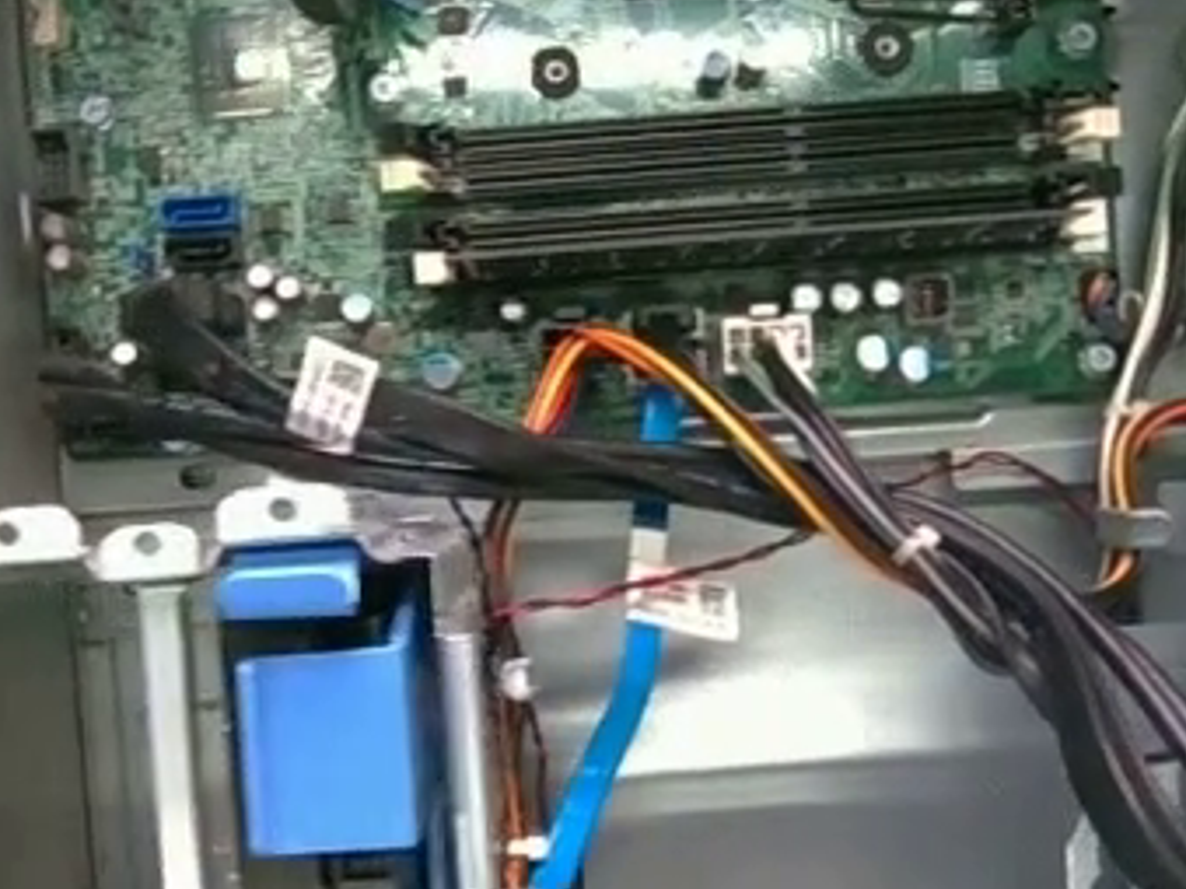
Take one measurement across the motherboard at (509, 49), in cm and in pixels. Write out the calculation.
Real span ≈ 24.5 cm
Opposite edges: (26, 49), (1107, 49)
Span in pixels = 1107 - 26 = 1081 px
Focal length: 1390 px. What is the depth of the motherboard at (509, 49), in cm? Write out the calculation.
Distance from the camera = focal length × real span / span in pixels = 1390 × 24.5 / 1081 = 31.5 cm
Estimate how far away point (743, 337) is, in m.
0.295
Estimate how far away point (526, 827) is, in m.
0.266
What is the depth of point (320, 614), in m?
0.176
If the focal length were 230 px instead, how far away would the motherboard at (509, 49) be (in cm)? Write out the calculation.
Distance from the camera = focal length × real span / span in pixels = 230 × 24.5 / 1081 = 5.2 cm
